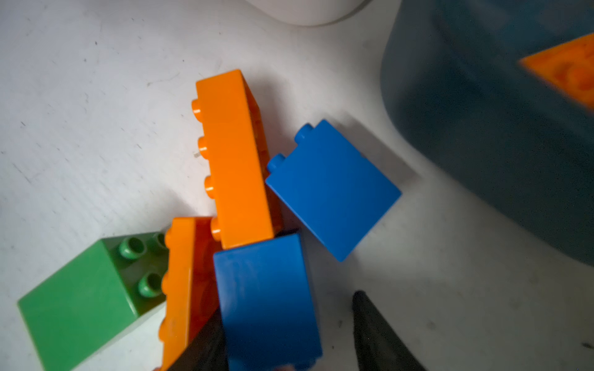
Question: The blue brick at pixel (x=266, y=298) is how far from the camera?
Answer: I'd estimate 7.1 cm.

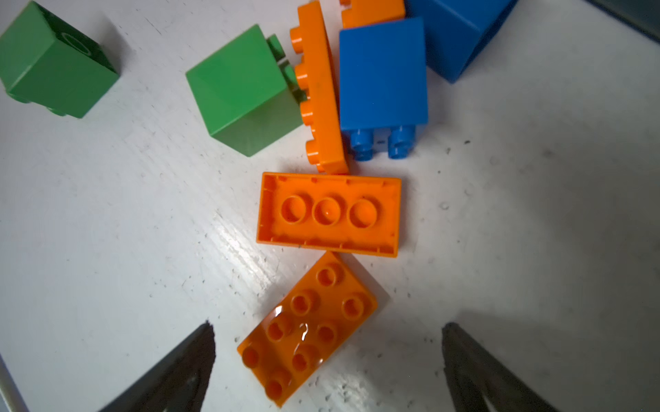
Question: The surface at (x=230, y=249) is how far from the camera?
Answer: I'd estimate 12.4 cm.

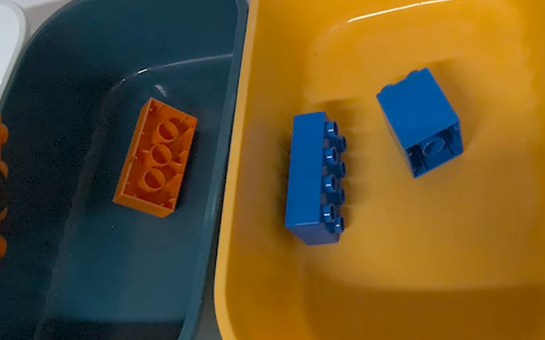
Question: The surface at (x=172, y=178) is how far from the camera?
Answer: I'd estimate 31.1 cm.

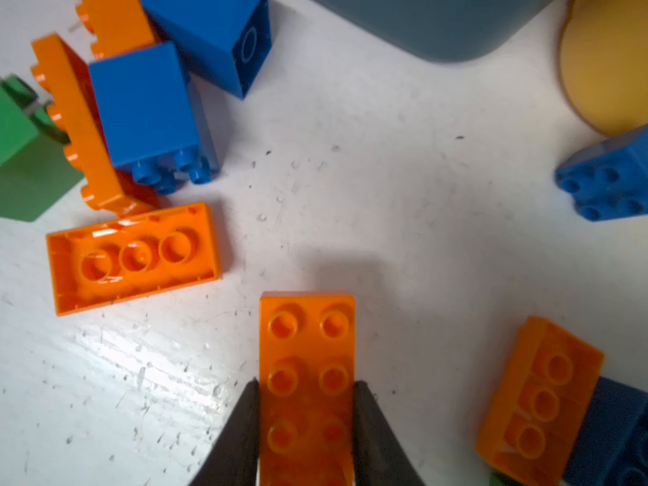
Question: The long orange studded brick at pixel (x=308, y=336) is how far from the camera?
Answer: I'd estimate 8.7 cm.

